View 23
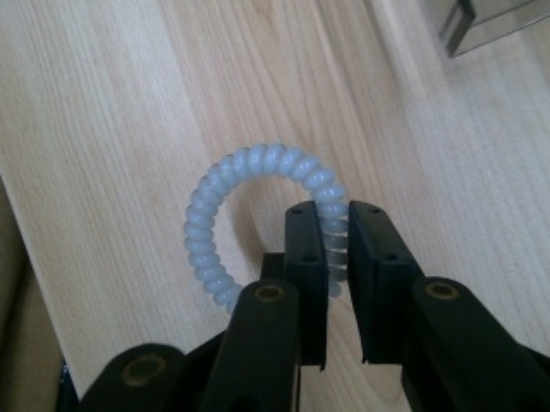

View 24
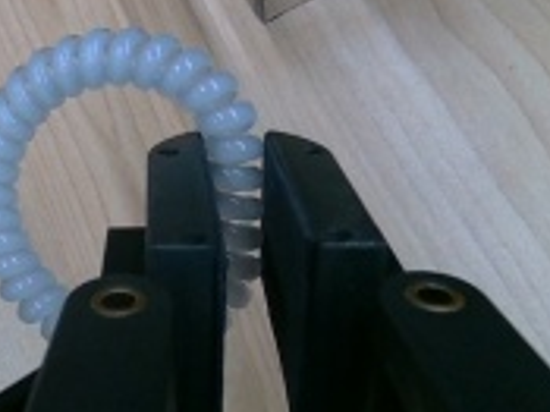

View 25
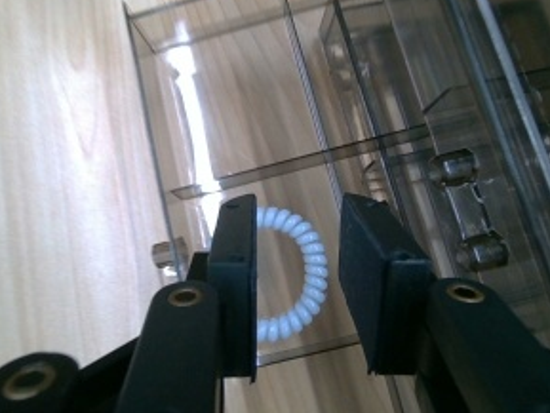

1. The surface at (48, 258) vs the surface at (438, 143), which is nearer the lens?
Measured from the camera, the closer of the surface at (48, 258) and the surface at (438, 143) is the surface at (438, 143).
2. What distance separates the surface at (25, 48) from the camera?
From the lens, the surface at (25, 48) is about 21.2 centimeters away.
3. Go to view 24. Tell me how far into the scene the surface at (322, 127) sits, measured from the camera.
The range from the camera to the surface at (322, 127) is 20.6 centimeters.
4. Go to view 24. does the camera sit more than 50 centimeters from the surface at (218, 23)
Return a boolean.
False
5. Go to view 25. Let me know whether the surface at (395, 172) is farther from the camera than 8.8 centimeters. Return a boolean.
True
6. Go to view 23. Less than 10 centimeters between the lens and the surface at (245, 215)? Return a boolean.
False
